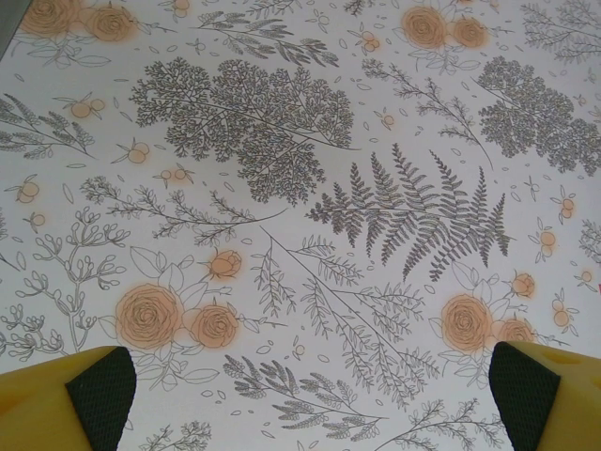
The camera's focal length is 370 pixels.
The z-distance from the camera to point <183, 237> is 0.238 metres.
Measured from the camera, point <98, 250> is 0.227 metres away.
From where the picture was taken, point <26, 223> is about 0.223 metres away.
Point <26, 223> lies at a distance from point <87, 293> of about 0.058 metres.
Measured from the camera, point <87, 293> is 0.222 metres away.
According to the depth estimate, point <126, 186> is 0.237 metres from the camera.
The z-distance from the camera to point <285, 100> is 0.268 metres.
